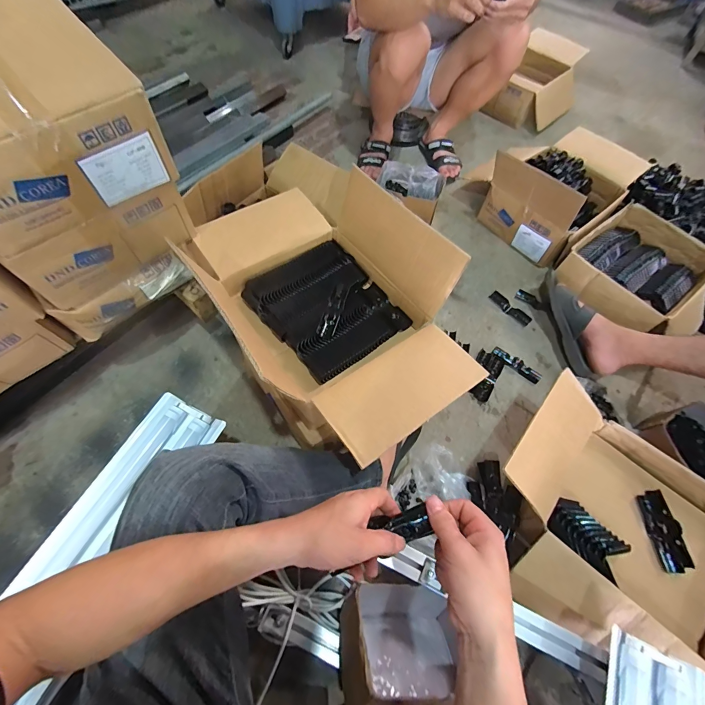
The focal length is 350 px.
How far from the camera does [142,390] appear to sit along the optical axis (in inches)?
32.80

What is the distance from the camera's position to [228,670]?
35.7 cm

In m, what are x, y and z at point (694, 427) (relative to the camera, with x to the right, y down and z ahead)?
(0.797, 0.176, 0.810)

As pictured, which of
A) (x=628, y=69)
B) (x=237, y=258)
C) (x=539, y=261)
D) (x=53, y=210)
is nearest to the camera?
(x=53, y=210)

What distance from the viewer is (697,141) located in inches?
60.34

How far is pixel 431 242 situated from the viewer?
0.574 meters

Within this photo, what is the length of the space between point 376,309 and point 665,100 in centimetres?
209.5

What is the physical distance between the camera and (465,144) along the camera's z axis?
4.486ft

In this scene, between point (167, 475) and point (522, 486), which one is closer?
point (167, 475)

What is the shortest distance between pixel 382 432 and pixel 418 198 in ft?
2.705

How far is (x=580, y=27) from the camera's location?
6.258 ft

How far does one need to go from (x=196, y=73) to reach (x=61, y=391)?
4.661 feet

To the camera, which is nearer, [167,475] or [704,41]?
[167,475]

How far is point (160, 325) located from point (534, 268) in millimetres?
1098

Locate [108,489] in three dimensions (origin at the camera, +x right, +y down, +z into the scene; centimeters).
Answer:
(-37.4, 21.1, 53.3)

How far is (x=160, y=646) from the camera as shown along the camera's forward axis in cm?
34.5

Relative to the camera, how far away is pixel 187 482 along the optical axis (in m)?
0.367

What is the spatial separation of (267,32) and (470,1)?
4.659 feet

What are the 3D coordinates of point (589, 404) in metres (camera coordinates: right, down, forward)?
(0.476, 0.104, 0.698)

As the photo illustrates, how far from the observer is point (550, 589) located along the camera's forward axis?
1.920 ft

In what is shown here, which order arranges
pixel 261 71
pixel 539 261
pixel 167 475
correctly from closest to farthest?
pixel 167 475 → pixel 539 261 → pixel 261 71

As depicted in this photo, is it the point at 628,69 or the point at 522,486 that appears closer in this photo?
the point at 522,486

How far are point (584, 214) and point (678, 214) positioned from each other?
0.921 ft
